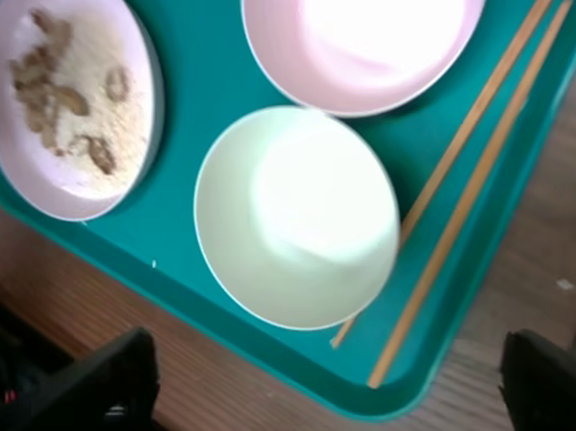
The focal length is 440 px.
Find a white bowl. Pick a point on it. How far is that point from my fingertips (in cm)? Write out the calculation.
Where the fingertips would meet: pixel (328, 352), depth ≈ 9.5 cm
White bowl: pixel (296, 200), depth ≈ 27.3 cm
Forward = object depth − fingertip depth = 27.3 − 9.5 = 17.8 cm
Right of the fingertips ≈ -2.0 cm
Down from the fingertips ≈ -3.0 cm
Total distance = √(forward² + right² + down²) = √(17.8² + (-2.0)² + (-3.0)²) = 18.2 cm
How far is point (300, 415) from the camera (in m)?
0.303
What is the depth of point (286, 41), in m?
0.231
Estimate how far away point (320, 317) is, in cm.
24.0
